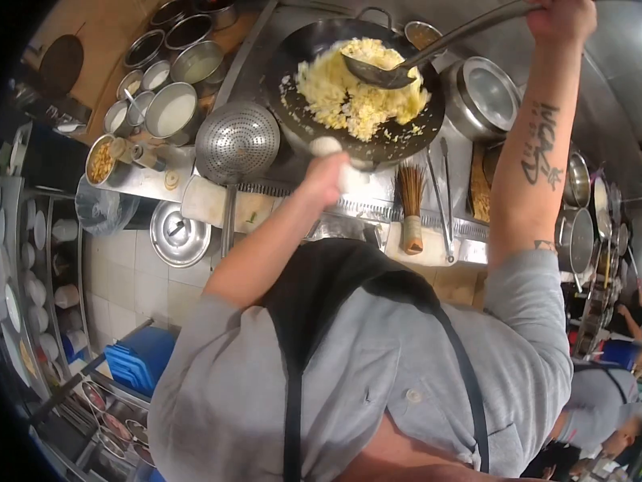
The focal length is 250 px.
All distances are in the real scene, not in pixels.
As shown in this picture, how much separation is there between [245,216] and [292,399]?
1.722 ft

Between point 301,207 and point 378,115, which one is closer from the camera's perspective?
point 301,207

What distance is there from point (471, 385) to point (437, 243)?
0.599 metres

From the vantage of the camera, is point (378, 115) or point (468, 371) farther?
point (378, 115)

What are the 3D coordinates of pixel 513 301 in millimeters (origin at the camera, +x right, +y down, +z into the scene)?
(196, 65, 192)

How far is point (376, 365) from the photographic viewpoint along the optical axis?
18.1 centimetres

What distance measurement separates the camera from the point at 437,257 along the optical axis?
0.692 metres

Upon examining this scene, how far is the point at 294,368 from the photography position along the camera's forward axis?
17.7 cm

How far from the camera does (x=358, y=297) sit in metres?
0.282

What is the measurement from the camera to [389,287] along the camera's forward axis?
0.312 m

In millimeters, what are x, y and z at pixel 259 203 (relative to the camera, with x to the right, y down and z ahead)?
(-166, -99, 646)

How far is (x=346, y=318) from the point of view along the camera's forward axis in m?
0.240

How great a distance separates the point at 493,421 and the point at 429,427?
59 millimetres

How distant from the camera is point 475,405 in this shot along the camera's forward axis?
0.446 feet

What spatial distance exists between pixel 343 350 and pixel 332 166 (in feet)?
0.992

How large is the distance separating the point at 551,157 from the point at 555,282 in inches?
5.38

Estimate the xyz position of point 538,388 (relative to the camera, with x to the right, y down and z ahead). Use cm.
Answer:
(18.6, 13.5, 12.3)

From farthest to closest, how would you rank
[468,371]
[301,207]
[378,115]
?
[378,115] → [301,207] → [468,371]

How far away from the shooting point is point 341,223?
0.653 metres

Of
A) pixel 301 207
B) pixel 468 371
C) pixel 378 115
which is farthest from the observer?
pixel 378 115

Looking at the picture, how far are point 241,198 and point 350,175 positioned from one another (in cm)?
33.6

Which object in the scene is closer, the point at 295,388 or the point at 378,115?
the point at 295,388

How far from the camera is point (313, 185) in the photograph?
0.393 metres
